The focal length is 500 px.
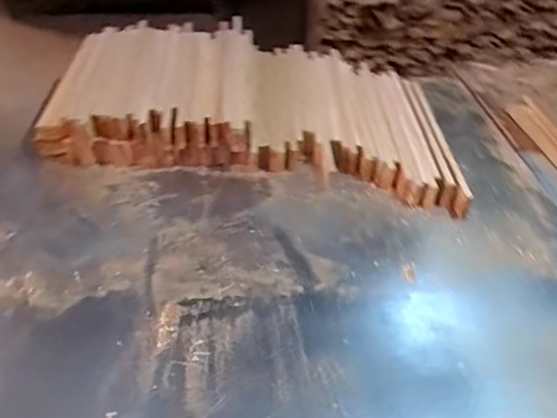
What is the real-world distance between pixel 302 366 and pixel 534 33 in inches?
88.59

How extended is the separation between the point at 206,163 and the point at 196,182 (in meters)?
0.078

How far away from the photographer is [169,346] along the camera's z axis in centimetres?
78.3

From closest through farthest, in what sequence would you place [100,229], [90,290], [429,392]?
1. [429,392]
2. [90,290]
3. [100,229]

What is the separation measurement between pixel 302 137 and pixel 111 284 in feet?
1.751

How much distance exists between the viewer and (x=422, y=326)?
84.0cm

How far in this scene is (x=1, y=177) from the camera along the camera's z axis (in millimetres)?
1157

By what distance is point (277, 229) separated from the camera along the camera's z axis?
3.259 ft

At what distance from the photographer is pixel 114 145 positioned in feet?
3.550

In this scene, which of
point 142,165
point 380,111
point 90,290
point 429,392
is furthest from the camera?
point 380,111

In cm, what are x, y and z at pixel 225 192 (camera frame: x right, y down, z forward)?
(-11.2, -3.6, 105.4)

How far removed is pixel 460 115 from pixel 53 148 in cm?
99.2

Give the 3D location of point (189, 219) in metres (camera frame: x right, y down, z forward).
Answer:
(-0.174, 0.021, 0.984)

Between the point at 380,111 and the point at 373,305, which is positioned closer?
the point at 373,305

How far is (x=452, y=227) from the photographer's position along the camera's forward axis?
1.014 metres

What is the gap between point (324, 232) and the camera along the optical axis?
99.3 centimetres

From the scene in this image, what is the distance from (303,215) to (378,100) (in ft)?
1.474

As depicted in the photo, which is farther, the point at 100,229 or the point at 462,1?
the point at 462,1

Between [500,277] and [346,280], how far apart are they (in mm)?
291

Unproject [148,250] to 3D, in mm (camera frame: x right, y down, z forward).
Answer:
(-238, 76, 922)

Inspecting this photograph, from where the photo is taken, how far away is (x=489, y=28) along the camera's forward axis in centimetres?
235.5

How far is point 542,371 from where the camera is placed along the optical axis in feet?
2.569

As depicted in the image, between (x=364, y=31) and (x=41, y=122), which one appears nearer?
(x=41, y=122)
